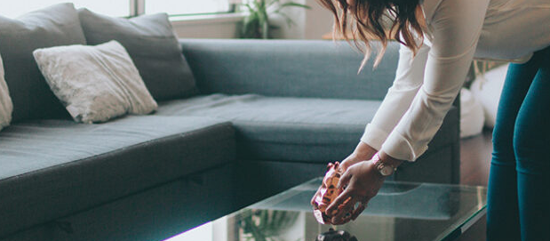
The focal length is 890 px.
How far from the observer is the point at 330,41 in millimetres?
4068

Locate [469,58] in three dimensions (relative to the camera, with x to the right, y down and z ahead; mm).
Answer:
(336, -107, 1525)

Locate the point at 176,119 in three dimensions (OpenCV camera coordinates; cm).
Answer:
(-34, 0, 307)

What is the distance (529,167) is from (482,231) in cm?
142

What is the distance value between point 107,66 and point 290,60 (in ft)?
2.78

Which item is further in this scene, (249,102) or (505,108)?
(249,102)

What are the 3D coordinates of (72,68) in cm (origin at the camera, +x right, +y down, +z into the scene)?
(-69, -18, 310)

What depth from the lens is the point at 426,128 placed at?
1603mm

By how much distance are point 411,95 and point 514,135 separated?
0.23 metres

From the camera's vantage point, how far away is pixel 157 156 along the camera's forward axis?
2674mm

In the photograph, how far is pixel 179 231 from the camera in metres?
2.89

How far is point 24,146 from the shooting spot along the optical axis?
252cm

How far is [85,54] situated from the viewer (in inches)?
126

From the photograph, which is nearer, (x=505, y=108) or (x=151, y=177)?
(x=505, y=108)

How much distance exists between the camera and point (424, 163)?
10.3 ft

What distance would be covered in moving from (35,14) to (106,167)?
1.09 metres

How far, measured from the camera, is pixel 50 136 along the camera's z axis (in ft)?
8.86

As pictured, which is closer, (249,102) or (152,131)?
(152,131)

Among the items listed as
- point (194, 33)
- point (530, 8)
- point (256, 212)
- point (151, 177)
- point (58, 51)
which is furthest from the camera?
point (194, 33)

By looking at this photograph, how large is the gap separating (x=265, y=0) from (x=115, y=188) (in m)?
3.13

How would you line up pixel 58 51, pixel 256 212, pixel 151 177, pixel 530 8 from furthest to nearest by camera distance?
pixel 58 51 > pixel 151 177 > pixel 256 212 > pixel 530 8

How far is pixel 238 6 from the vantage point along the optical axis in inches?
219

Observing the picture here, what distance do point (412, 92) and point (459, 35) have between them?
0.36 m
